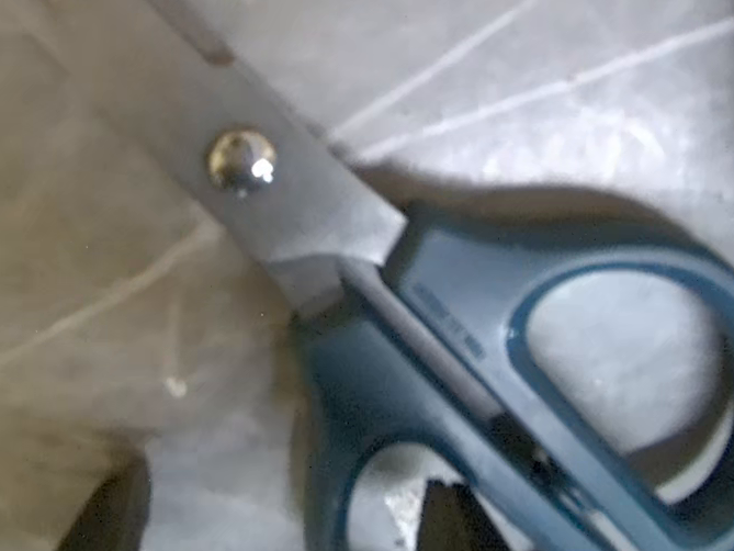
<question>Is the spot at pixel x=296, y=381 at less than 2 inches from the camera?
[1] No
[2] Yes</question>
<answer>[1]</answer>
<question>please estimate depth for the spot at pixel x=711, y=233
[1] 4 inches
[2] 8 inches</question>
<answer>[1]</answer>
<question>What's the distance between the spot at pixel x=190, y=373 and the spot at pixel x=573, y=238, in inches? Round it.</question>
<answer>2 inches</answer>
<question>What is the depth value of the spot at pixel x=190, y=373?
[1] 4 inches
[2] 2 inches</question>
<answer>[1]</answer>
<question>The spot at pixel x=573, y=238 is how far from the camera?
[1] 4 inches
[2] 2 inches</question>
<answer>[1]</answer>
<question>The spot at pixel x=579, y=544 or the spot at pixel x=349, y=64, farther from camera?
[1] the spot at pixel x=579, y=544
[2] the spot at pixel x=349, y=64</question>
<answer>[1]</answer>
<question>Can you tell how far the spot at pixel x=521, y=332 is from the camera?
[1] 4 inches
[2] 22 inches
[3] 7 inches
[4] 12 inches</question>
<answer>[1]</answer>
